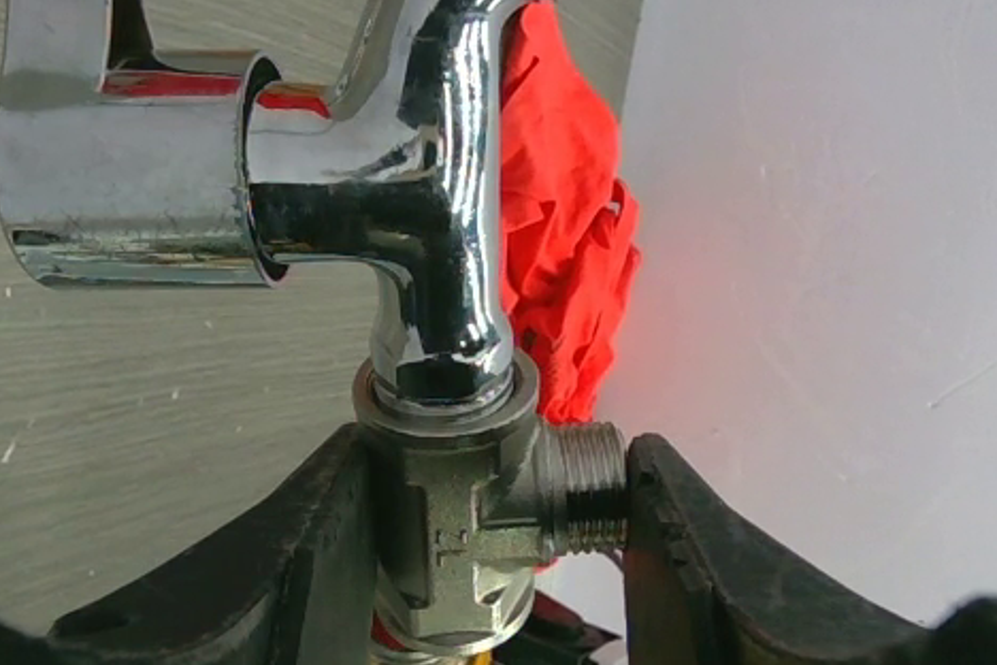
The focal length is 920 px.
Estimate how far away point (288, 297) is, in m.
0.447
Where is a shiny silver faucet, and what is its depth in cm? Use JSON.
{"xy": [190, 171], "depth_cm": 9.9}
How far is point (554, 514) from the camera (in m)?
0.128
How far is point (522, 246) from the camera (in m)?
0.637
